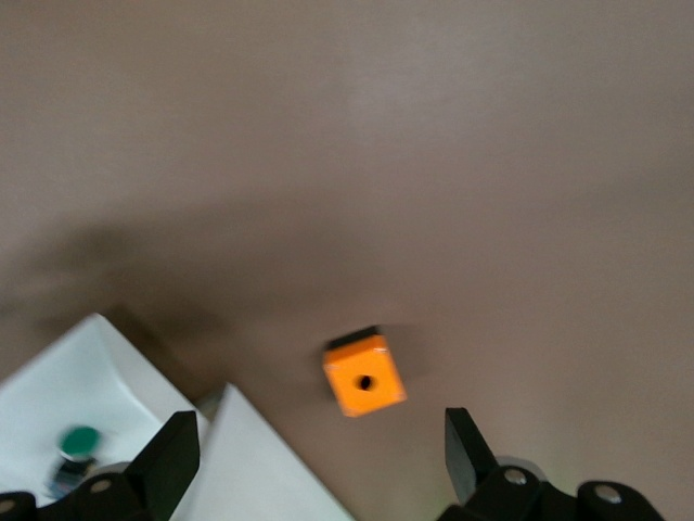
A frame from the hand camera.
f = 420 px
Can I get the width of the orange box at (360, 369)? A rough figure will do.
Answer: 8 cm
